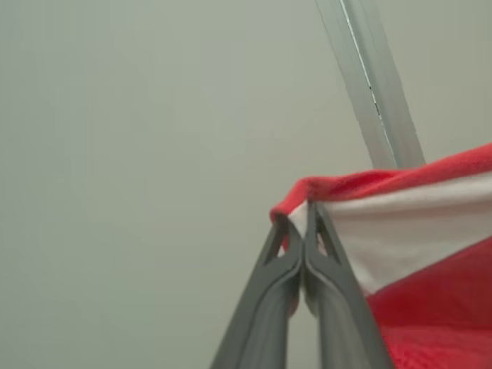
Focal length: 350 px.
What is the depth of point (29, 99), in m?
0.383
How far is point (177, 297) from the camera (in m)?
0.423
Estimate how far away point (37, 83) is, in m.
0.383
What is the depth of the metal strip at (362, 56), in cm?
45.4
